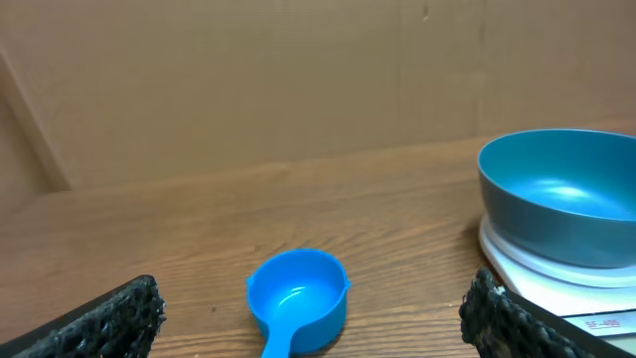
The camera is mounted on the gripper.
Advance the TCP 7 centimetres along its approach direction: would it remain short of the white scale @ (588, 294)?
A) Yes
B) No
A
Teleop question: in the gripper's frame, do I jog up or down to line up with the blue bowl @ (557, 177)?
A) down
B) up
A
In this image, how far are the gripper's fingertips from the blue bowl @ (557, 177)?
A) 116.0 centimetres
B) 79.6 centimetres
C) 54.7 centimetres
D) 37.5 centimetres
D
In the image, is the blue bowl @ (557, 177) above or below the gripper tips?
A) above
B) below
A
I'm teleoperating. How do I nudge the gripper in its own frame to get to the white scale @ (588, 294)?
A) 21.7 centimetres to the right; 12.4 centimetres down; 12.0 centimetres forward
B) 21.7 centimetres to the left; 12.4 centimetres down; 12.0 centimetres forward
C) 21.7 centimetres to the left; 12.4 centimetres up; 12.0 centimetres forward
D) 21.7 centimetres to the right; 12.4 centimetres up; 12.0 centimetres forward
A
